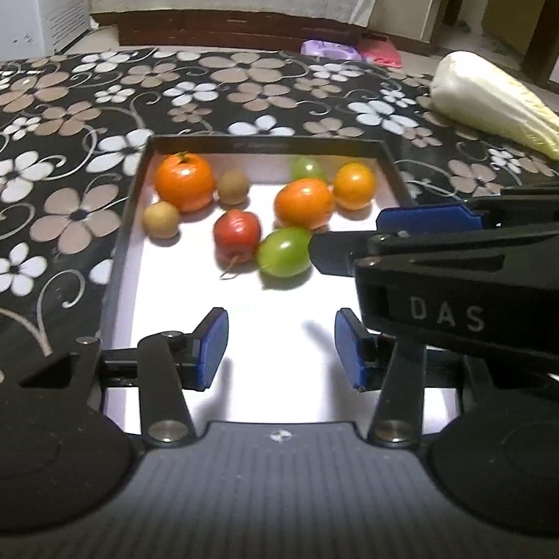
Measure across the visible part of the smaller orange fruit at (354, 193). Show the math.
Real size ≈ 3.5 cm
Edges: (354, 162), (354, 210)
Apparent size = 210 − 162 = 48 px
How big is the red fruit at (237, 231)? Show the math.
Real size ≈ 3.1 cm
Edges: (237, 210), (237, 263)
Apparent size = 263 − 210 = 53 px
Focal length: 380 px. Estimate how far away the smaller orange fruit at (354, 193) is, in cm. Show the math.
Distance from the camera = focal length × real size / apparent size = 380 × 3.5 / 48 = 27.7 cm
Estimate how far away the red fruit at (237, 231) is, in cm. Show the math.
Distance from the camera = focal length × real size / apparent size = 380 × 3.1 / 53 = 22.2 cm
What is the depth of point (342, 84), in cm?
45.3
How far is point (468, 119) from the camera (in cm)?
40.8
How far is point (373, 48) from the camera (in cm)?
180.8
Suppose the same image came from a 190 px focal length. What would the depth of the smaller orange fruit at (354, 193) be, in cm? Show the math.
Distance from the camera = focal length × real size / apparent size = 190 × 3.5 / 48 = 13.9 cm
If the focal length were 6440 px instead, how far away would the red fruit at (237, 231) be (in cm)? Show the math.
Distance from the camera = focal length × real size / apparent size = 6440 × 3.1 / 53 = 376.7 cm
